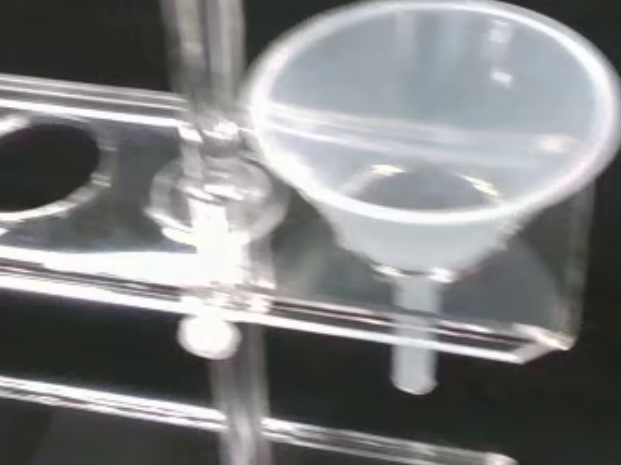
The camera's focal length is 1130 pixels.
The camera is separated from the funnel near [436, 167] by 30.8 centimeters.
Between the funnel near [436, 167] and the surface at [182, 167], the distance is 6.9 centimeters.
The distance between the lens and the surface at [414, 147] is 31.3 centimeters.
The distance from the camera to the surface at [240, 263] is 28.9 centimeters.
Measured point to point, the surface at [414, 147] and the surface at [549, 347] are 7.6 centimeters apart.
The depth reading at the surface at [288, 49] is 28.7 centimeters.
